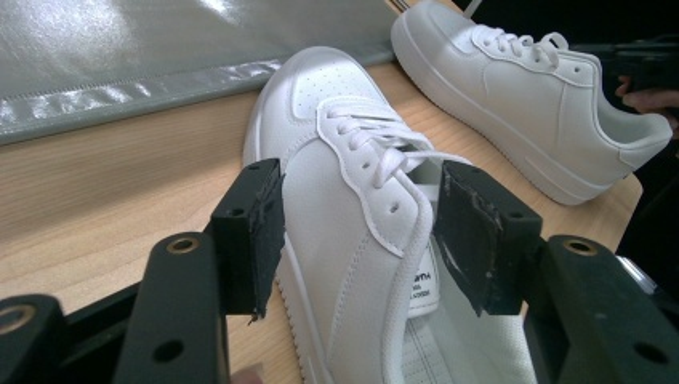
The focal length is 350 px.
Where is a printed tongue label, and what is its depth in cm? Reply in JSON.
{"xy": [425, 295], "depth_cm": 17.4}
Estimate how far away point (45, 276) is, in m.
0.159
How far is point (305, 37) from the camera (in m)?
0.339
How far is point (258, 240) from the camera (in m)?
0.084
